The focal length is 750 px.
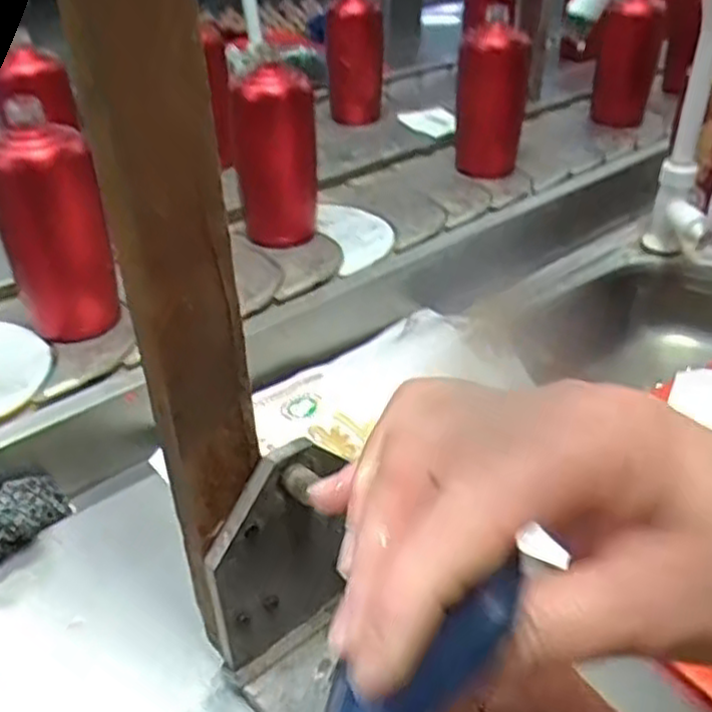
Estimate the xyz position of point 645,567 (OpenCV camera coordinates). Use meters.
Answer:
(0.066, 0.048, 0.171)

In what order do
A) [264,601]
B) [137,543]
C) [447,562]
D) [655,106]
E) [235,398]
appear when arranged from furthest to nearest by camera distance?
1. [655,106]
2. [137,543]
3. [264,601]
4. [235,398]
5. [447,562]

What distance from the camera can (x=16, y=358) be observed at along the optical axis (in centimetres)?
60.4

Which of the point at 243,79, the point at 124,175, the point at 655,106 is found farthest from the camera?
the point at 655,106

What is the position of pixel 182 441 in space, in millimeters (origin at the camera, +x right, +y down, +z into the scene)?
(-73, 36, 314)

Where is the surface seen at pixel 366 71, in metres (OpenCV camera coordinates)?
(0.014, -0.383, 1.006)

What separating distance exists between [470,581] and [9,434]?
464 mm

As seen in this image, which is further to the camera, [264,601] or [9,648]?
[9,648]

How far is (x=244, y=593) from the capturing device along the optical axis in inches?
14.27

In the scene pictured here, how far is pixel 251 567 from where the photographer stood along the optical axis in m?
0.357

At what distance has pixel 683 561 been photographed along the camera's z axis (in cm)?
17.0

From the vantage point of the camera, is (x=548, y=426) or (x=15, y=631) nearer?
(x=548, y=426)

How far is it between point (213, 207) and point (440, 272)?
0.496 metres

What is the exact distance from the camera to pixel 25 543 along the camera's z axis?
480 millimetres

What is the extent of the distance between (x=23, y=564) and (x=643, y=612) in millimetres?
413

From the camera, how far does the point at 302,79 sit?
0.687 meters

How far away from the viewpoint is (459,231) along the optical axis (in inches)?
31.34

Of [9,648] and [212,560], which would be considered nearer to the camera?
[212,560]

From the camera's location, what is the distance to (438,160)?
90.7cm

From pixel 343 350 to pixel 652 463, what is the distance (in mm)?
529

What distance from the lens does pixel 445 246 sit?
748mm

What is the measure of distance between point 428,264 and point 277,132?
194 mm

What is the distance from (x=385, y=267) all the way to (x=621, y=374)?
275mm
